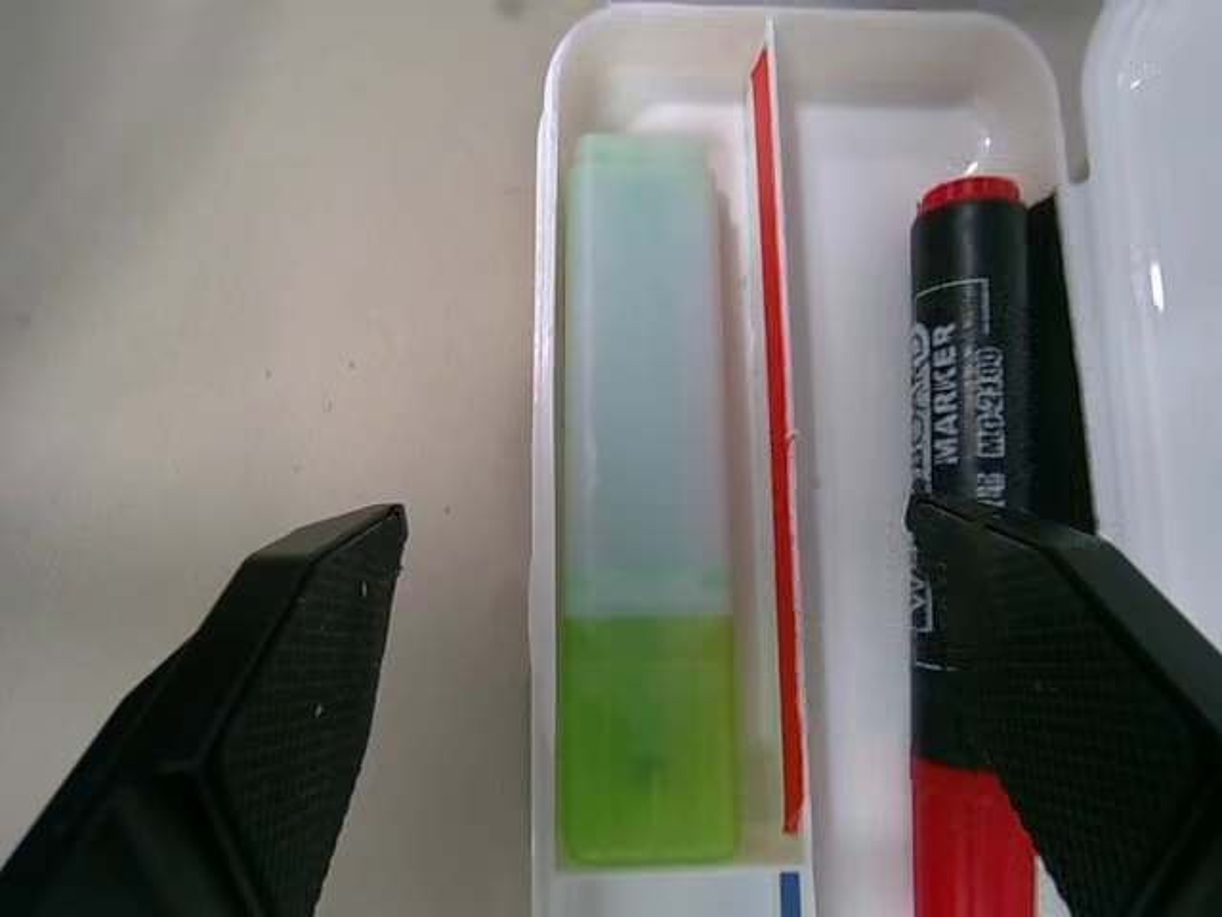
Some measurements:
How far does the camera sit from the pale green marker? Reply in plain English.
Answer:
The range from the camera to the pale green marker is 4.9in.
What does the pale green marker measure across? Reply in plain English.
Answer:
The width of the pale green marker is 1.1in.
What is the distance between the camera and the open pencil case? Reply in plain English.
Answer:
The distance between the lens and the open pencil case is 5.0in.
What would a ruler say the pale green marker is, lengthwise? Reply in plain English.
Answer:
The maximum extent of the pale green marker is roughly 4.7in.
